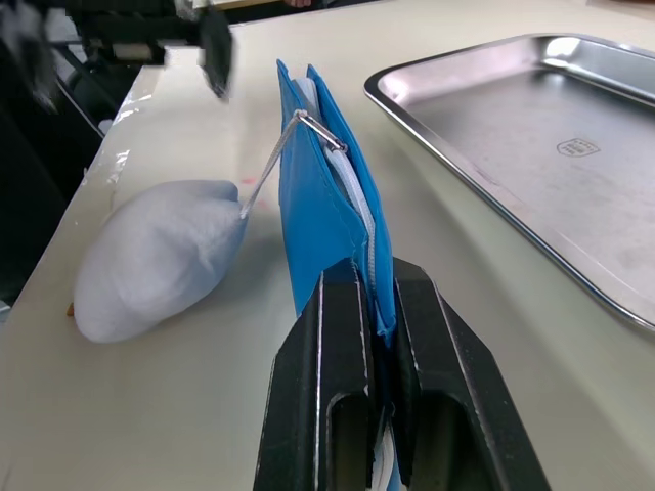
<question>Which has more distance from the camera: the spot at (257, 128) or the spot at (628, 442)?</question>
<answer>spot at (257, 128)</answer>
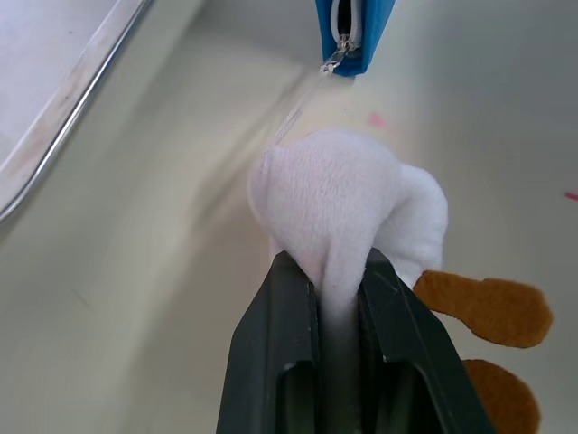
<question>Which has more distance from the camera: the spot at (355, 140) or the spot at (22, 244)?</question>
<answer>spot at (22, 244)</answer>
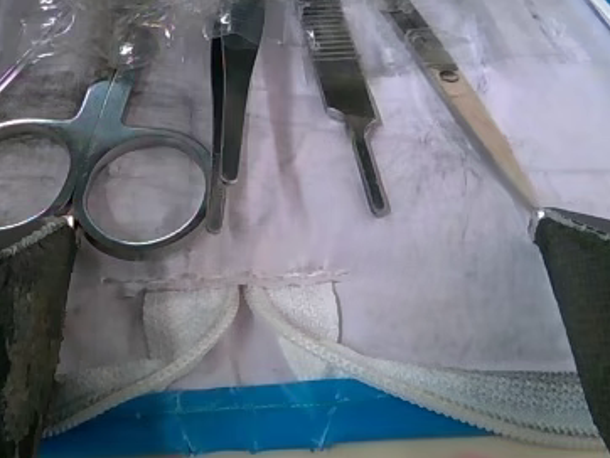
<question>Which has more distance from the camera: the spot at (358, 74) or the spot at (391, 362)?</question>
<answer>spot at (358, 74)</answer>
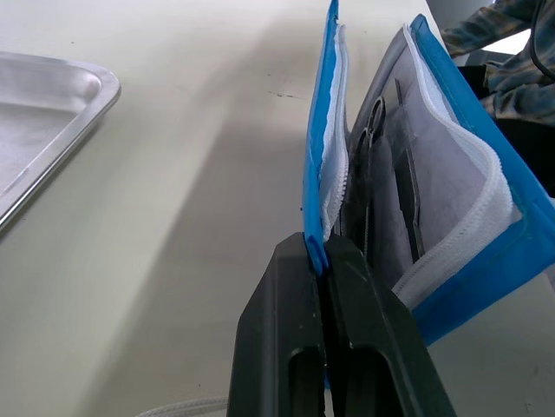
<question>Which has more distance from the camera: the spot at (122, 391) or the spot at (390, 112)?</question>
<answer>spot at (390, 112)</answer>
